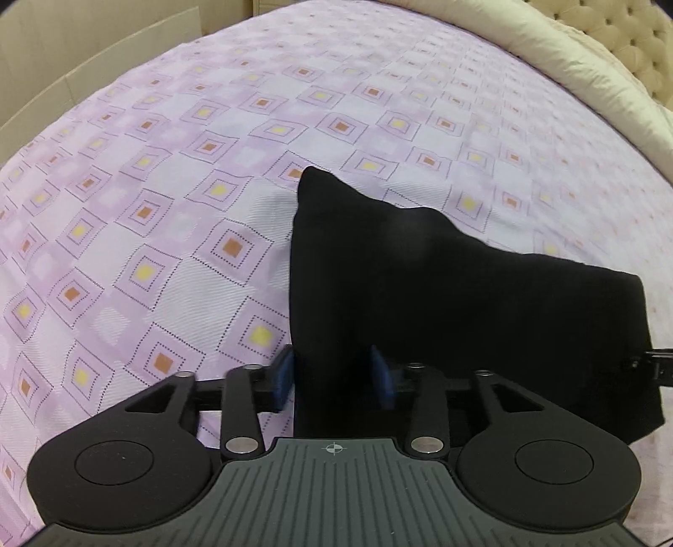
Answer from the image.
> Would the bed near x=169, y=189 be more than 9 cm from the camera in this shot?
A. No B. Yes
B. Yes
> Would the black pants near x=441, y=302 be more than 30 cm from the camera in this shot?
A. No B. Yes
A. No
> Would pixel x=491, y=130 be more than 60 cm from the camera in this shot?
A. Yes B. No
B. No
